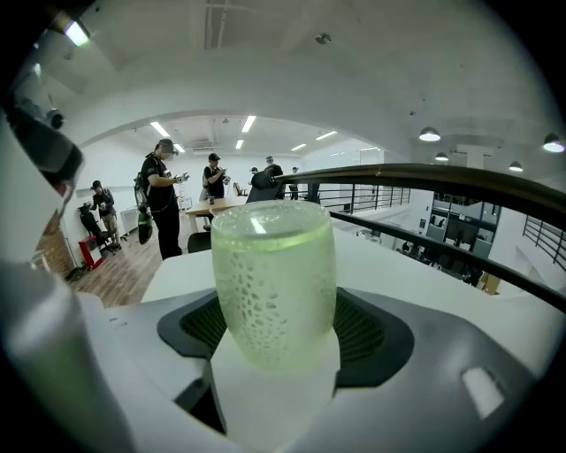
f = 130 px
Measure how far the surface at (387, 122) and the cup at pixel (273, 284) are from each other. Use m. A rough figure will do. Leave out the unit. 5.0
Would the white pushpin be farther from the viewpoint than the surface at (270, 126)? not in the image
